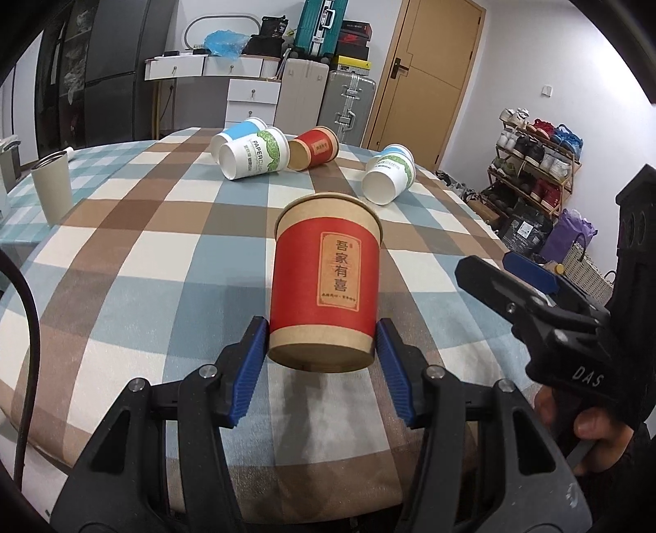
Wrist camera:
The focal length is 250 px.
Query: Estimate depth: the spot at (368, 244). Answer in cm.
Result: Roughly 13.2 cm.
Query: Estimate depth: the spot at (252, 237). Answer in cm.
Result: Roughly 23.9 cm.
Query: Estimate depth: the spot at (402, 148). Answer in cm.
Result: Roughly 44.1 cm.
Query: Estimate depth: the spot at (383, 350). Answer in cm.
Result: Roughly 10.3 cm.
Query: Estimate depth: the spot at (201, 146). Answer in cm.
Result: Roughly 42.8 cm.
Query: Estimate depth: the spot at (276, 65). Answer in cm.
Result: Roughly 133.3 cm.
